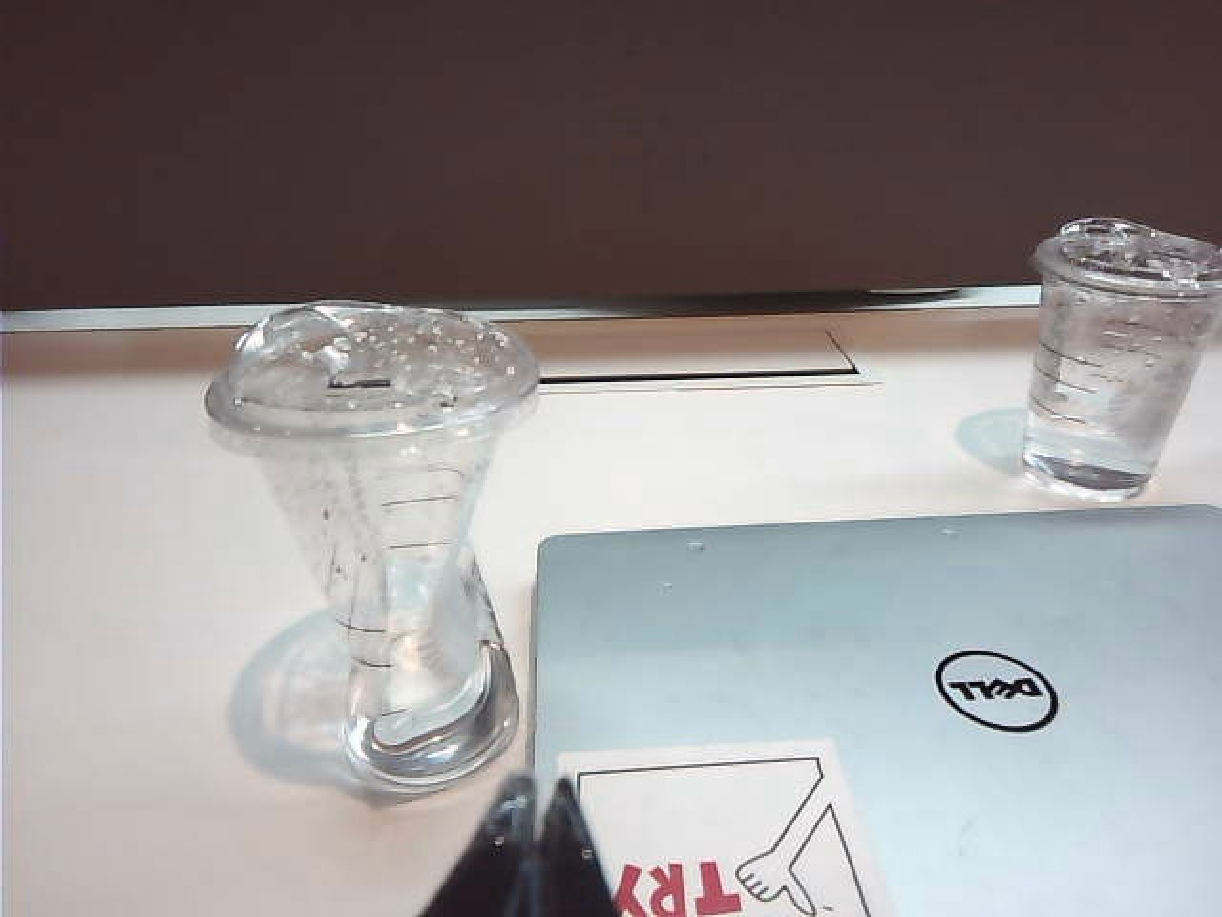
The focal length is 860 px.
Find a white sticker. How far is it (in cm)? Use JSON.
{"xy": [716, 841], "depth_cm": 25.6}
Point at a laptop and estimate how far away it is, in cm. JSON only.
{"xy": [898, 669], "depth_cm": 32.0}
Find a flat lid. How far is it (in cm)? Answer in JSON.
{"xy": [373, 365], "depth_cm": 24.2}
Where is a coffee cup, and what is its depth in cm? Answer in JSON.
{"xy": [373, 545], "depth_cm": 24.2}
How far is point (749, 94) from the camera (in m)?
0.646
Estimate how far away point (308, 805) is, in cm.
29.2
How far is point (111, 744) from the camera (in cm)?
31.7
